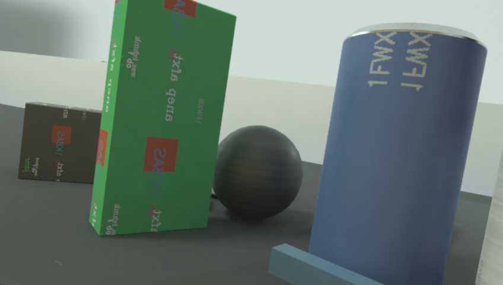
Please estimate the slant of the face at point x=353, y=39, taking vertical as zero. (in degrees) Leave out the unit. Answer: 1
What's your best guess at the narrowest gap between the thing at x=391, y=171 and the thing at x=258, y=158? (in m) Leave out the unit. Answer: 0.030
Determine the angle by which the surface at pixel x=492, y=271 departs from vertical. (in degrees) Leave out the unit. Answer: 0
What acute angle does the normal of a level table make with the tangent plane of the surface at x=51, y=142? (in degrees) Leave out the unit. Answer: 0
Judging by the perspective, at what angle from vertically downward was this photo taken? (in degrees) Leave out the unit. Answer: 86
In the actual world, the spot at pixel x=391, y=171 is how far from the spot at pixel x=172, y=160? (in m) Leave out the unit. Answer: 0.114
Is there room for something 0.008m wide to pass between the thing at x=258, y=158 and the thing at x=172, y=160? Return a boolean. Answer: true
